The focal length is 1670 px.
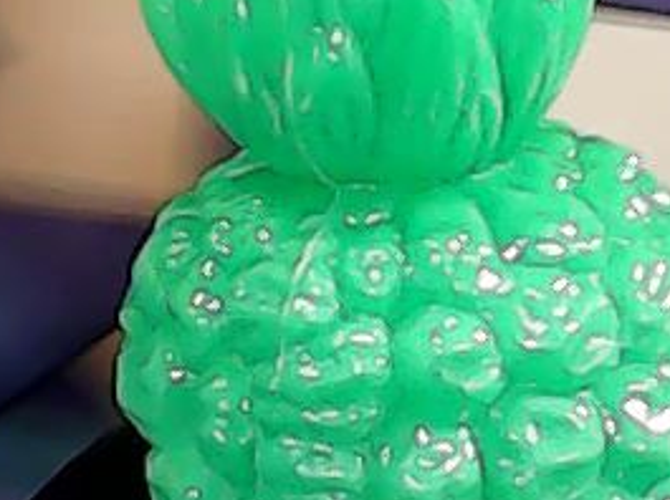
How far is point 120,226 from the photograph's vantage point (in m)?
0.328

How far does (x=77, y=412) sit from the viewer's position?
35.1cm

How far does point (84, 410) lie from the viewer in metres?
0.351

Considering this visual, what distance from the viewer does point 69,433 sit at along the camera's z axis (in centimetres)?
35.3

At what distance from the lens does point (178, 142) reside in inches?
12.49

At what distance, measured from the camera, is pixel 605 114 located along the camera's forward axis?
0.312 metres
